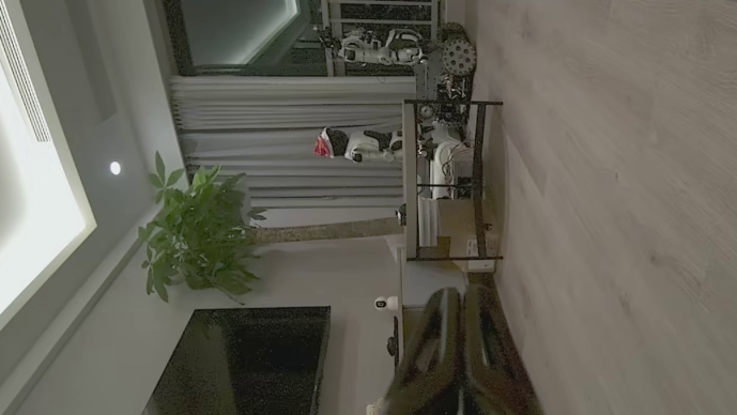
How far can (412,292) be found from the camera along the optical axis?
7.978 feet

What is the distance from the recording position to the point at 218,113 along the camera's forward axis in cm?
398.9

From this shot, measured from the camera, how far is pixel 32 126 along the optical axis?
11.173 feet

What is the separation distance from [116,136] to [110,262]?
0.936 m

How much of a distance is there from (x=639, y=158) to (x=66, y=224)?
11.361ft

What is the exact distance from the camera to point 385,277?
309.6 centimetres

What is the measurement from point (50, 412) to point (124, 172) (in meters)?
1.886

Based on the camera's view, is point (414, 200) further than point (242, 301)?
No

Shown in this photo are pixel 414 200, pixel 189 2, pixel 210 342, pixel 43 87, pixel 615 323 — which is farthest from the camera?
pixel 189 2

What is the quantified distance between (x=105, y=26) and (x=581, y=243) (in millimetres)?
3620

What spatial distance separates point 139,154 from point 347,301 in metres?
2.184

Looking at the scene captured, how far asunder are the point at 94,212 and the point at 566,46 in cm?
325.4

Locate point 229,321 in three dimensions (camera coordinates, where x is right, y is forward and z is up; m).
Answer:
(-0.692, 2.863, -0.583)

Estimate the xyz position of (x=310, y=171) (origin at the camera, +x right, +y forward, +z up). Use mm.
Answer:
(-396, 3953, 253)

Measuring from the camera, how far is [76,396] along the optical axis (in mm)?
2666

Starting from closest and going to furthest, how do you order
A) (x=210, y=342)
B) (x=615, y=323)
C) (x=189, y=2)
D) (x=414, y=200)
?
(x=615, y=323)
(x=414, y=200)
(x=210, y=342)
(x=189, y=2)

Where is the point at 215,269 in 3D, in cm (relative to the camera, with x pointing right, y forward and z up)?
(-88.4, 334.5, -36.7)

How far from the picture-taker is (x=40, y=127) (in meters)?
3.388

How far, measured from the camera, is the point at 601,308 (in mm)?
1224

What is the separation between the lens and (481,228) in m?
2.408

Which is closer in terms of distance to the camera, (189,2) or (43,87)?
(43,87)

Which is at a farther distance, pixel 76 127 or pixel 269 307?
pixel 76 127

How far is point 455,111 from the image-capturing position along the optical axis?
11.298ft
